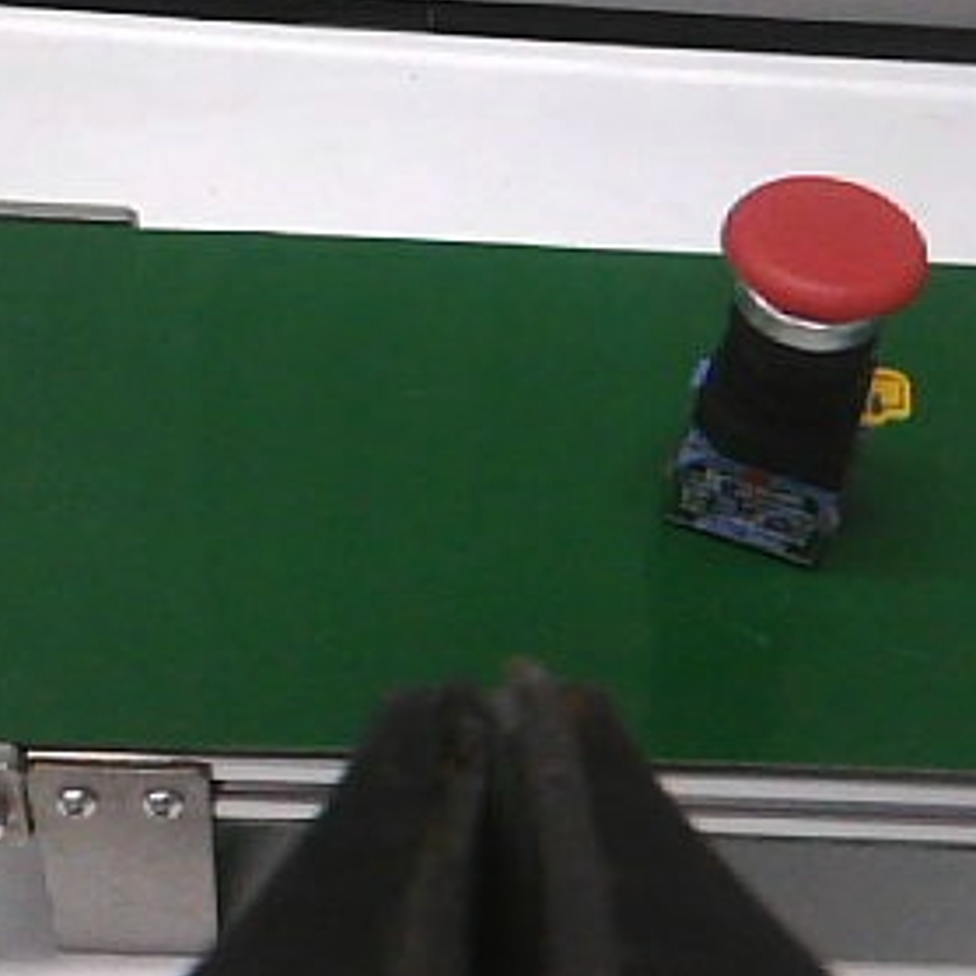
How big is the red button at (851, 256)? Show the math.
True size: about 3.8 cm
Edges: (725, 225), (925, 275)
Size in the image = sqrt((925 - 725)^2 + (275 - 225)^2) = 206 px
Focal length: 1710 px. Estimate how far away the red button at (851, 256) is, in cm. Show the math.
Depth = focal length * true size / size in the image = 1710 * 3.8 / 206 = 31.5 cm
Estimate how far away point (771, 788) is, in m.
0.32
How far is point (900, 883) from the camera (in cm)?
38.5
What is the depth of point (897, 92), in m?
0.60
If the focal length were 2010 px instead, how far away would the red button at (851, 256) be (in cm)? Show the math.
Depth = focal length * true size / size in the image = 2010 * 3.8 / 206 = 37.1 cm
